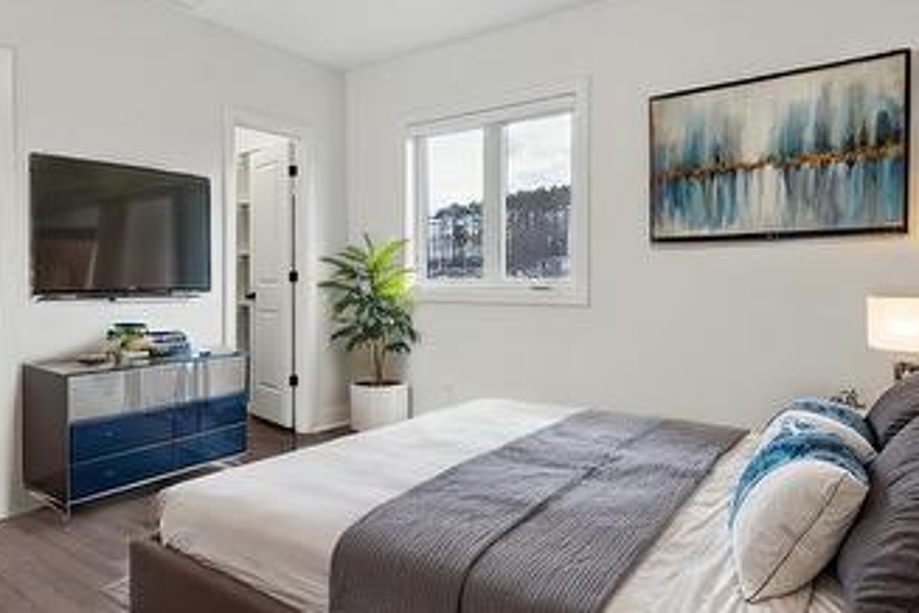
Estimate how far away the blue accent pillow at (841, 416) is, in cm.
192.3
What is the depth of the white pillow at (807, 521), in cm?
125.0
